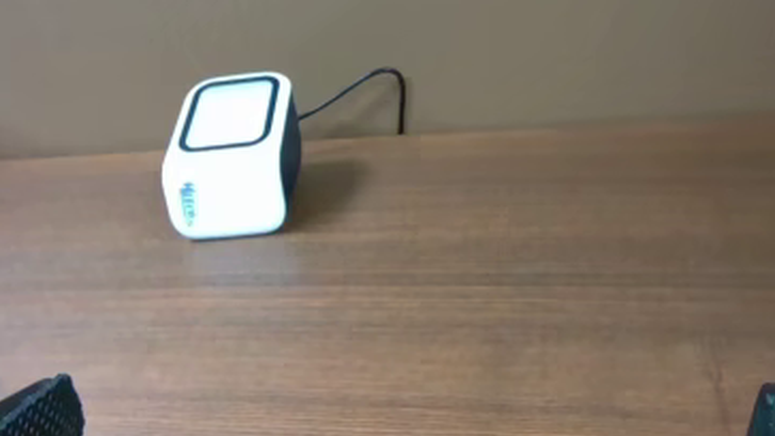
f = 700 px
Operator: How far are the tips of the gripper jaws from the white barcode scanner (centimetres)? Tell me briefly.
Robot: It's 42.3 cm.
